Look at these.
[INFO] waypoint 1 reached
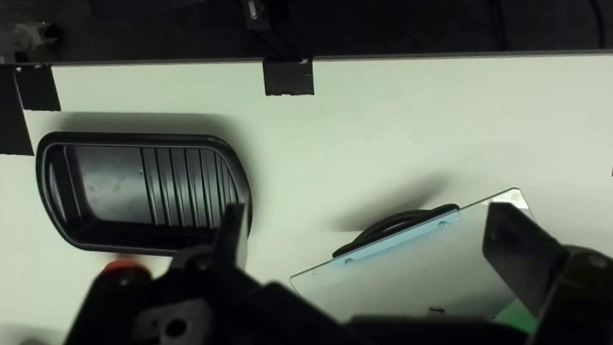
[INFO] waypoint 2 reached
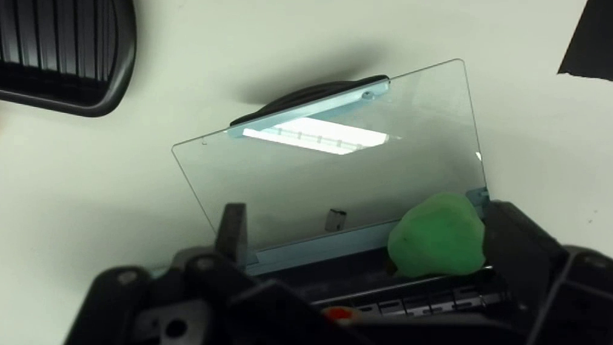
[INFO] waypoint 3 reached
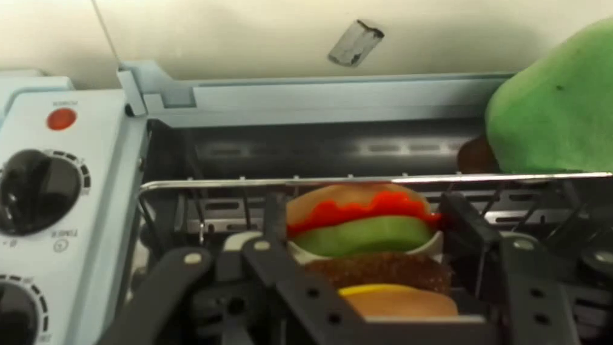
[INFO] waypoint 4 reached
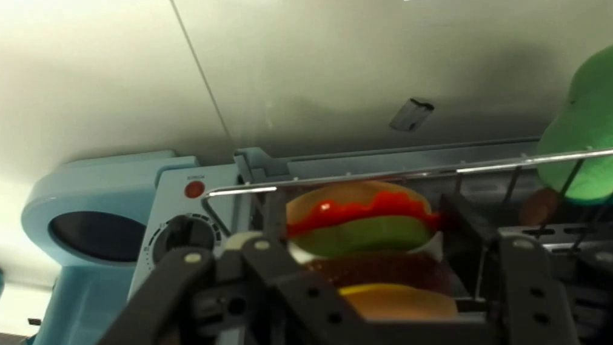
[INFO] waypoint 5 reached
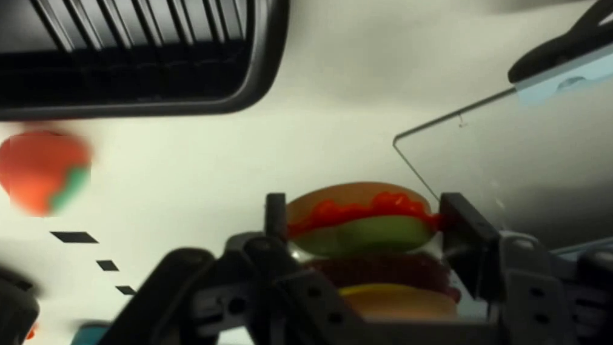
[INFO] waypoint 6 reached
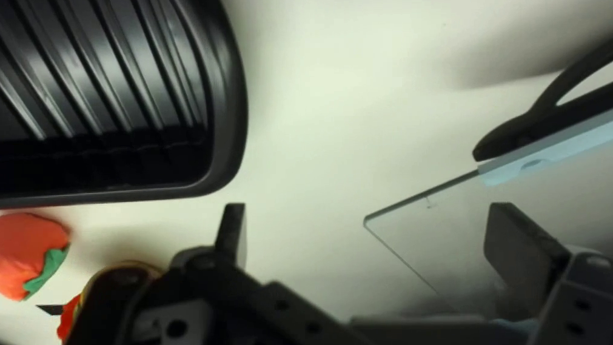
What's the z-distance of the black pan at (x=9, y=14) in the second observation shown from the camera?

It's about 0.37 m away.

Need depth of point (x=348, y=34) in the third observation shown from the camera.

Roughly 0.22 m from the viewpoint.

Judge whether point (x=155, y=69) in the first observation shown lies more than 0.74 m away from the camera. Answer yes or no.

No.

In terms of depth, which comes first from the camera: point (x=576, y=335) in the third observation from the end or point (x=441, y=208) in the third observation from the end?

Point (x=576, y=335) in the third observation from the end is in front.

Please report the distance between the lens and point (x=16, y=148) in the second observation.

Maybe 0.44 m.

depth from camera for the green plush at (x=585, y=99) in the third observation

I'd say 0.17 m.

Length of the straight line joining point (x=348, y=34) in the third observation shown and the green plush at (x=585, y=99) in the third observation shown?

They're about 0.10 m apart.

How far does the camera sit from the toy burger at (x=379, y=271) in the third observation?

Approximately 0.15 m.

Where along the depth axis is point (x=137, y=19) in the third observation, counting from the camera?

Depth: 0.21 m.

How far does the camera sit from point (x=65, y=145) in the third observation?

It's about 0.19 m away.

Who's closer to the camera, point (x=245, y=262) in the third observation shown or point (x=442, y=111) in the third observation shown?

Point (x=245, y=262) in the third observation shown is closest.

